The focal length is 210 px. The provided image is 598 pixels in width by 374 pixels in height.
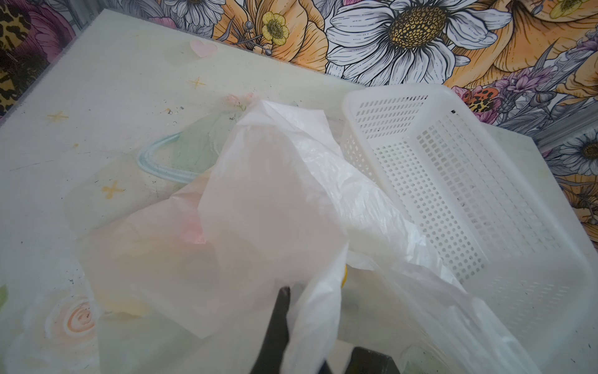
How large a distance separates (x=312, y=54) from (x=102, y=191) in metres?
0.464

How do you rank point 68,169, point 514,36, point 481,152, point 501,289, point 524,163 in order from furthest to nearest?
point 524,163, point 514,36, point 481,152, point 501,289, point 68,169

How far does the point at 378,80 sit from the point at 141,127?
1.719ft

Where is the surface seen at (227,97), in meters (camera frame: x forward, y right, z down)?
(0.390, -0.118, -0.142)

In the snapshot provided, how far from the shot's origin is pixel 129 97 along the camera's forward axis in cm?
33.9

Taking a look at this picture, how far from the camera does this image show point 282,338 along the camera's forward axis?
6.6 cm

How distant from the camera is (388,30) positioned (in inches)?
17.14

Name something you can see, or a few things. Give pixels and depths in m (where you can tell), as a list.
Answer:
- basket (453, 181): 0.399 m
- plastic bag (258, 210)

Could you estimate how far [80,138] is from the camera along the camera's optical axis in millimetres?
292

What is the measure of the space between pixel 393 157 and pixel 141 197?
436mm

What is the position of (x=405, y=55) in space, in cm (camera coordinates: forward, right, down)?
(47.4, 25.8, -26.3)

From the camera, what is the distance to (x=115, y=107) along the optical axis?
1.067 ft

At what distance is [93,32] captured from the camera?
37.5cm

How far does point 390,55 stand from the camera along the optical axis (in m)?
0.477

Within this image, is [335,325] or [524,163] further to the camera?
[524,163]

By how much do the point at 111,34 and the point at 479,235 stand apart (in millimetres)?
750

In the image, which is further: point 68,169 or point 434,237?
point 434,237

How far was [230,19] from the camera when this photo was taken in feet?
1.445
